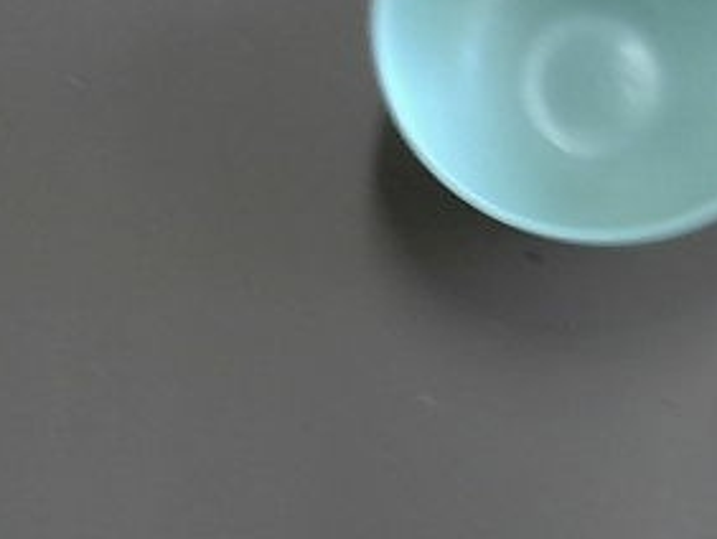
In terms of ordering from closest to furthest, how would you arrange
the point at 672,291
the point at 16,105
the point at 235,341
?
the point at 672,291 → the point at 235,341 → the point at 16,105

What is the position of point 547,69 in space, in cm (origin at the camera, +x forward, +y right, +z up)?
(38.2, 6.2, 6.5)

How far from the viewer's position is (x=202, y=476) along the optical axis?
0.388 m

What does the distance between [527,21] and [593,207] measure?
67 mm

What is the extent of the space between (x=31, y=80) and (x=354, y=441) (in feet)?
0.542

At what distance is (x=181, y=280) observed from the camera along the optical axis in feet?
1.315

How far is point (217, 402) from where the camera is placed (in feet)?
1.284

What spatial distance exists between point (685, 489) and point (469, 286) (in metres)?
0.096

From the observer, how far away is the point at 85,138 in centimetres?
41.6

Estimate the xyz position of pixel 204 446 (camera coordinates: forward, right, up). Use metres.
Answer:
(0.389, -0.049, -0.057)

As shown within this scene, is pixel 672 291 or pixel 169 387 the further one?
pixel 169 387

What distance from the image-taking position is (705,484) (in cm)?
35.7

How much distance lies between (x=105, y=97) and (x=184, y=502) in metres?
0.138

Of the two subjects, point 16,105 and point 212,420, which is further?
point 16,105

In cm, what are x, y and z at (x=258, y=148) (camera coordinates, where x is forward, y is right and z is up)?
(40.4, -3.3, 4.0)

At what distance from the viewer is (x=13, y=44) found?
42.6cm

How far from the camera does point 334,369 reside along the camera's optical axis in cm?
38.6

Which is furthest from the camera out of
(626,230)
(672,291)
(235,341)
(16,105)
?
(16,105)

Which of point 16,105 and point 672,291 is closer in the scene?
point 672,291

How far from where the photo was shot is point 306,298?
1.286 ft

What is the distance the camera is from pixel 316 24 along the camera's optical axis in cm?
40.8

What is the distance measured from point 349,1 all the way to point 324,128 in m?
0.045

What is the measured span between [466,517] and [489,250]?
0.284 feet
